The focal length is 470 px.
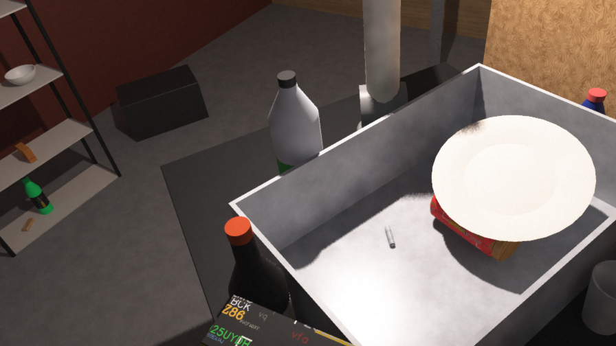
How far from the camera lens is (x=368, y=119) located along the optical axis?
1009 mm

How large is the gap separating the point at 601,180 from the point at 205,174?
2.642 feet

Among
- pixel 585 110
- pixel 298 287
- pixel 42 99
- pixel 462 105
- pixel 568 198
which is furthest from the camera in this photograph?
pixel 42 99

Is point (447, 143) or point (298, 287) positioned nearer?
point (298, 287)

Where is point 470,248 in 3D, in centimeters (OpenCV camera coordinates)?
(28.9, 13.5, 83.4)

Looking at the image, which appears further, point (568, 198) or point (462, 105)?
point (462, 105)

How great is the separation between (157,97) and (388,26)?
72.89 inches

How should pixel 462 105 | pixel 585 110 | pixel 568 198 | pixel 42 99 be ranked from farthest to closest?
1. pixel 42 99
2. pixel 462 105
3. pixel 585 110
4. pixel 568 198

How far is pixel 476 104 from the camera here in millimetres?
1023

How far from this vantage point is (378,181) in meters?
0.961

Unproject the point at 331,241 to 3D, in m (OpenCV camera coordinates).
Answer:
(0.043, 0.130, 0.883)

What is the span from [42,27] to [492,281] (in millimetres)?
1866

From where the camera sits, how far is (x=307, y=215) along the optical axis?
87.9cm

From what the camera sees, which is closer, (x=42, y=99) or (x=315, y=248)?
(x=315, y=248)

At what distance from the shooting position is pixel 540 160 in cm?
81.1

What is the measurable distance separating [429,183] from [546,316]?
351 millimetres

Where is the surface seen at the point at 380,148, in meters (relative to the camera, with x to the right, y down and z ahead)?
(0.141, -0.047, 0.909)

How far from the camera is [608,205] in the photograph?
868mm

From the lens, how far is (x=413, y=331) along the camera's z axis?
73.1 centimetres

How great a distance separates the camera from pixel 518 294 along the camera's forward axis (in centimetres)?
75.7

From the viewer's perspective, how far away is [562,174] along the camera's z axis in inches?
30.77

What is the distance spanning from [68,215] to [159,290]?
0.719 metres

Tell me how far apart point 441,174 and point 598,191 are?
305 millimetres
